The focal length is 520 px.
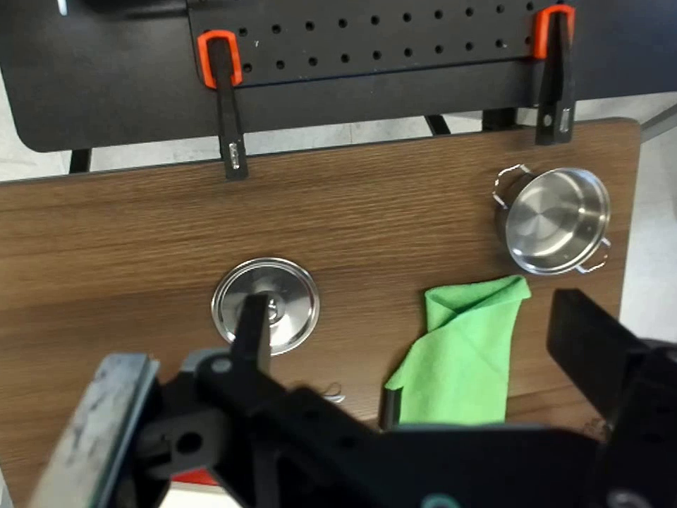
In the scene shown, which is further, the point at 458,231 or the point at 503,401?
the point at 503,401

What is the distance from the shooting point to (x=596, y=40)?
0.43m

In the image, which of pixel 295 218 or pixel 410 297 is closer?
pixel 295 218

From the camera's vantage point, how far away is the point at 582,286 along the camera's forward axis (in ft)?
1.68

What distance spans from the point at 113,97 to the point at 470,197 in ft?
1.00

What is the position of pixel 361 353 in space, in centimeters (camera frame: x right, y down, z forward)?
(2.2, 9.7, 50.2)

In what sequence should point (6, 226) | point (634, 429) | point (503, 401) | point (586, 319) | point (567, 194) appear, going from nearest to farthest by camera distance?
point (634, 429), point (586, 319), point (6, 226), point (567, 194), point (503, 401)

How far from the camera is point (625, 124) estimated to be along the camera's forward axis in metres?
0.46

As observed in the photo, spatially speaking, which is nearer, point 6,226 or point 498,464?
point 498,464

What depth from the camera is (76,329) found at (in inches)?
17.45

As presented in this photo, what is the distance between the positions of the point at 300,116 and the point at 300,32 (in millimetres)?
61

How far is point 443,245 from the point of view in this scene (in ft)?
1.55

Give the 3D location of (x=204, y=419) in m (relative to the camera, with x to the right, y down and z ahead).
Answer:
(-0.028, 0.035, 0.109)

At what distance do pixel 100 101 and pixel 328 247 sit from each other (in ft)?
0.70

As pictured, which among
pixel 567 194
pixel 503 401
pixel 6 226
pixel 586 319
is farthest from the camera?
pixel 503 401

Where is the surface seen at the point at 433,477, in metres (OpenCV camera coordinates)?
(0.014, 0.032, 0.075)

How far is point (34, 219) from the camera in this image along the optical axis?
407mm

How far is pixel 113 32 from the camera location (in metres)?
0.38

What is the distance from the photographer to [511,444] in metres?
0.09

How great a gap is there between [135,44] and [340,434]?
1.240 feet

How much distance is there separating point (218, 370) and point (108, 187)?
34.4 centimetres

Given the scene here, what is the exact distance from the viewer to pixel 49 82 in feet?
1.24
